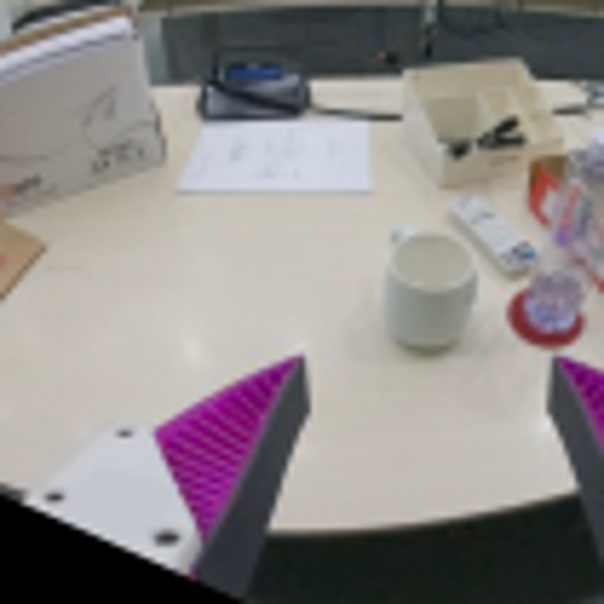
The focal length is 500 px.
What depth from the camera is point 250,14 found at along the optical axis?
1909 millimetres

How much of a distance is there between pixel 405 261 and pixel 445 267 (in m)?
0.042

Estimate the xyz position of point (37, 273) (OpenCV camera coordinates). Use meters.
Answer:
(-0.375, -0.014, 0.630)

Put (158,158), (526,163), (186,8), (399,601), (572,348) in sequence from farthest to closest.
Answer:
1. (186,8)
2. (399,601)
3. (158,158)
4. (526,163)
5. (572,348)

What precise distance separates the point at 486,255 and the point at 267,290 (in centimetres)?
27.2

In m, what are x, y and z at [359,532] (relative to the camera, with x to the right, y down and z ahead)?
(0.036, 0.206, 0.409)

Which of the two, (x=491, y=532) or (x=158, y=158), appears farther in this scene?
(x=491, y=532)

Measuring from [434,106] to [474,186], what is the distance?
0.142 m

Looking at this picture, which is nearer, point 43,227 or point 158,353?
point 158,353

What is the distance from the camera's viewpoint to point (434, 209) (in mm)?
663

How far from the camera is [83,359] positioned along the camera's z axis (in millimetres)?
537

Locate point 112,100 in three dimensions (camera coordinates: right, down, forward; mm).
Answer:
(-297, -271, 666)

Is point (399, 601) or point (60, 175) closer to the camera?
point (60, 175)

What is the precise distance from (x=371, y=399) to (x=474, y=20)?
81.52 inches

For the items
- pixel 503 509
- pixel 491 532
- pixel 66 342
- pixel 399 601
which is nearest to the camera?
pixel 503 509

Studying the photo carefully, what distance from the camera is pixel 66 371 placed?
0.526 meters

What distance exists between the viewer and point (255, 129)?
83.3 centimetres

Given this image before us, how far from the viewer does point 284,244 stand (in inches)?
25.24

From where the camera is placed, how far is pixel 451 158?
648 mm

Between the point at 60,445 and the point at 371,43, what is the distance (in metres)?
2.173

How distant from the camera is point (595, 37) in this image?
1.831 metres

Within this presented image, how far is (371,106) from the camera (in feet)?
2.837

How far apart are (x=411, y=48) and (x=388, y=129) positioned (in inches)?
63.73
